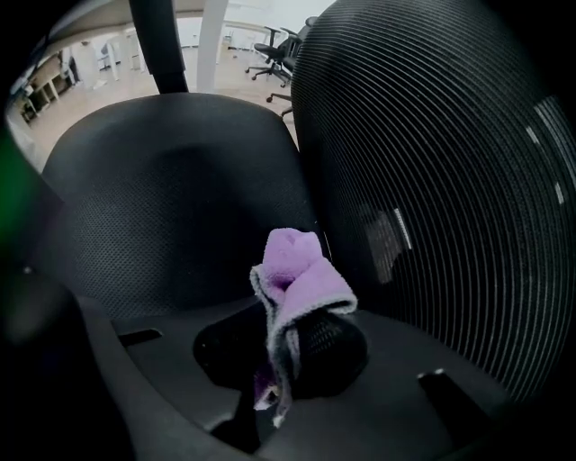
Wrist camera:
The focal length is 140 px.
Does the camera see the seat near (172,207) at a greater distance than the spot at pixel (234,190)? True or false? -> false
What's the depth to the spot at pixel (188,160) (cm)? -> 10.2
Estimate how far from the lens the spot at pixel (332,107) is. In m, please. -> 0.099
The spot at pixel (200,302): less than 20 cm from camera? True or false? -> true
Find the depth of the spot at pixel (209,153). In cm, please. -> 11.2
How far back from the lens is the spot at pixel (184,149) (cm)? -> 10.1
